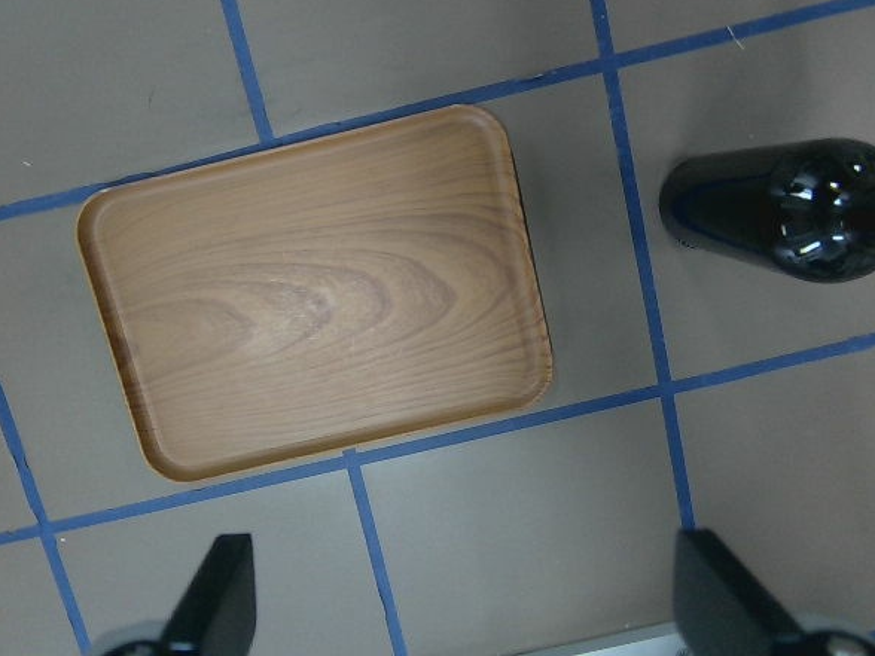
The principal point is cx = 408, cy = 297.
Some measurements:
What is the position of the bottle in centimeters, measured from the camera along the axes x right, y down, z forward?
(18.9, -4.4, 34.4)
